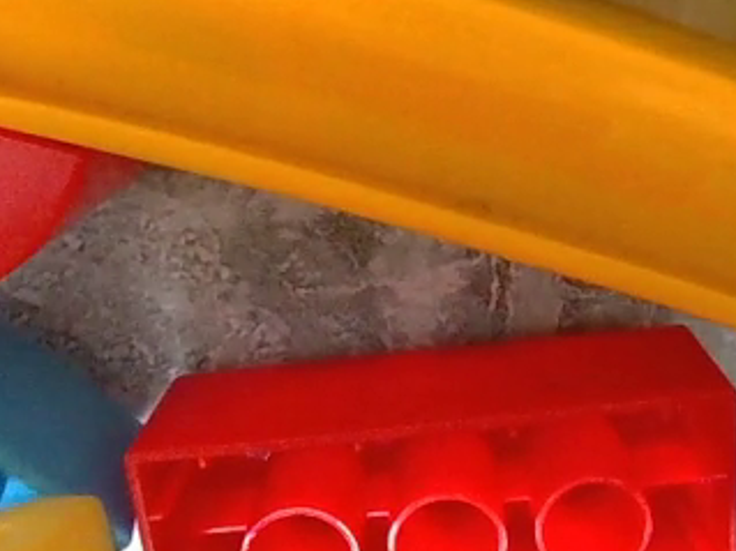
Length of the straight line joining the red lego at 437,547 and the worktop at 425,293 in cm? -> 3.0cm
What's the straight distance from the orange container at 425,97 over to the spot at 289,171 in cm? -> 1.5cm
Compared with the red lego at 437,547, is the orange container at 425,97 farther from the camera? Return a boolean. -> false
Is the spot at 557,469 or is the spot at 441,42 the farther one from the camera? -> the spot at 557,469
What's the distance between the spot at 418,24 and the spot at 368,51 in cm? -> 0.4cm
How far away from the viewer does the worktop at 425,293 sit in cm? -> 11.5cm
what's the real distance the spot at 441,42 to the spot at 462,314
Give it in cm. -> 5.8cm
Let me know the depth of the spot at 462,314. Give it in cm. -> 11.6cm
